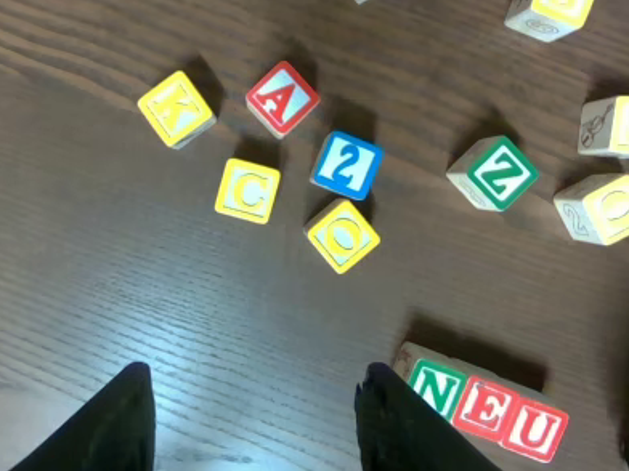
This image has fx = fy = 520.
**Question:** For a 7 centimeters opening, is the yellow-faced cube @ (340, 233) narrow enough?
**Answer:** Yes.

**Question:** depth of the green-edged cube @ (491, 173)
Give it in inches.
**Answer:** 10.9 inches, roughly.

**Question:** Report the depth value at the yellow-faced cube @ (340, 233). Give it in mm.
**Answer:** Around 279 millimeters.

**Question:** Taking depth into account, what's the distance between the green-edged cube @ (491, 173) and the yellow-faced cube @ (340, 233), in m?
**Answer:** My estimate is 0.086 meters.

